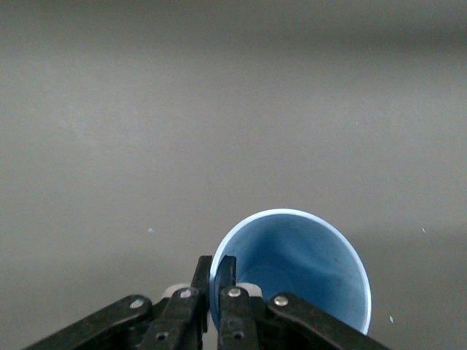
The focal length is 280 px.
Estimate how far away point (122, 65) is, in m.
0.428
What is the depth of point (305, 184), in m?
0.454
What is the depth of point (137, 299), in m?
0.114
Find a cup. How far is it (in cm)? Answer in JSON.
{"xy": [286, 249], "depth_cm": 21.0}
